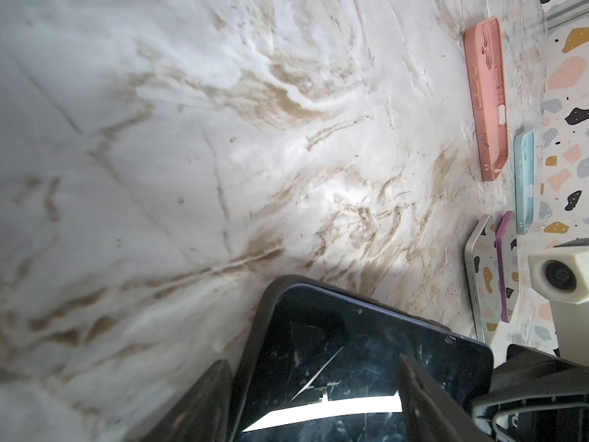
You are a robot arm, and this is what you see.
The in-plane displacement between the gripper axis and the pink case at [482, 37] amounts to seventeen centimetres to the right and fourteen centimetres up.
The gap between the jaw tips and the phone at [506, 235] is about thirty-four centimetres.
